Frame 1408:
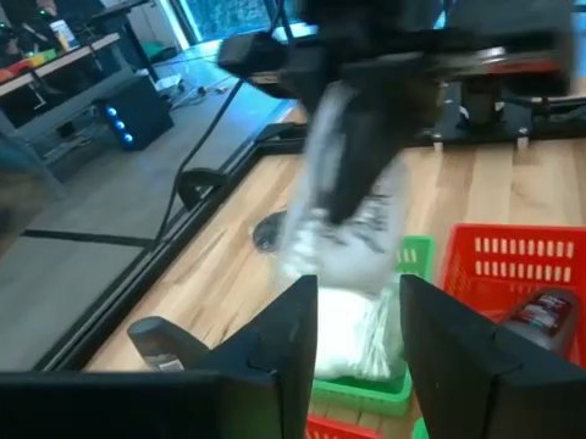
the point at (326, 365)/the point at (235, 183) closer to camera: the point at (326, 365)
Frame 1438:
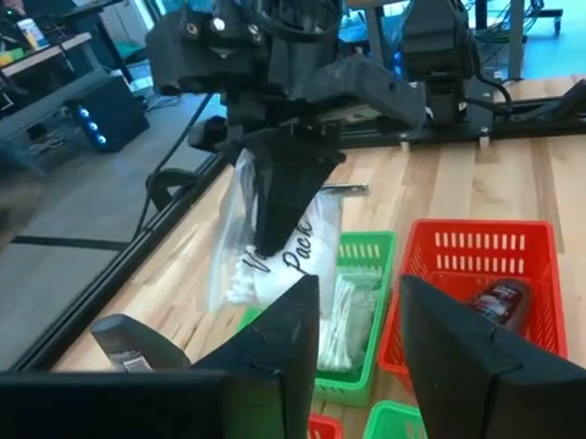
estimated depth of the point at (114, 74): 353 centimeters
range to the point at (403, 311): 10 centimeters
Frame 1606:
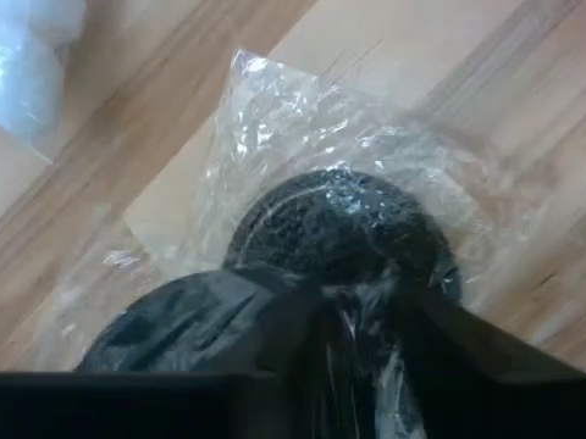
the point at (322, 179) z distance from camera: 11 centimeters
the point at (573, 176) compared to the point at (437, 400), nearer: the point at (437, 400)
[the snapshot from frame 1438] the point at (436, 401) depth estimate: 8 centimeters
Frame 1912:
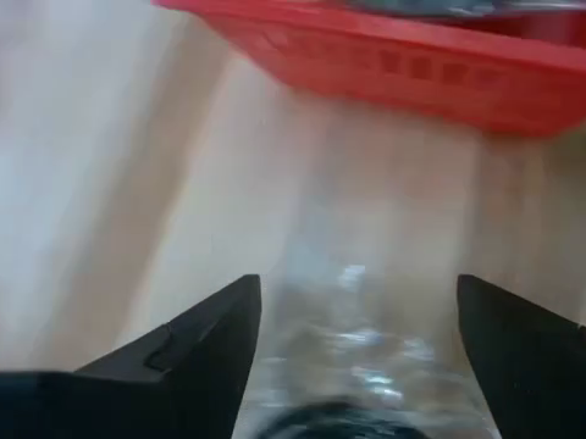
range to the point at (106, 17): 18 centimeters
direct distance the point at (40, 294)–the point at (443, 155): 15 centimeters
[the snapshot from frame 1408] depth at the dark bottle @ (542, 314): 27 centimeters
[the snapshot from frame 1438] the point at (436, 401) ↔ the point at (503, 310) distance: 24 centimeters
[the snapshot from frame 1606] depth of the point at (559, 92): 10 centimeters
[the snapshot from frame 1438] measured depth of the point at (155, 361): 31 centimeters
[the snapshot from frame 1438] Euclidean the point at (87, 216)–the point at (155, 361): 270 centimeters
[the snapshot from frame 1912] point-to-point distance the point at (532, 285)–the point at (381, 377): 5 centimeters
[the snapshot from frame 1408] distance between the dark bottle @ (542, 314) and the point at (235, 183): 49 centimeters
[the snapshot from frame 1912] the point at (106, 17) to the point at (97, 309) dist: 12 centimeters
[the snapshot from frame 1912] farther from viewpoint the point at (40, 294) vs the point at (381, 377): the point at (40, 294)
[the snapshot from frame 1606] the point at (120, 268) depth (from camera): 15 centimeters
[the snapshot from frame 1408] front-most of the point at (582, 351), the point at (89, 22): the point at (582, 351)
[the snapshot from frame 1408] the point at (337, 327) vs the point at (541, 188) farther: the point at (541, 188)
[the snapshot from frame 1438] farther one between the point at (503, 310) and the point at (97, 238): the point at (97, 238)
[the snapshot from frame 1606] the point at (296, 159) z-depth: 13 centimeters
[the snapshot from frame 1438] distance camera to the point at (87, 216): 271 centimeters
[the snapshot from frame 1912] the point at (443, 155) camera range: 12 centimeters
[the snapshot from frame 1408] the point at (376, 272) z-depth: 19 centimeters
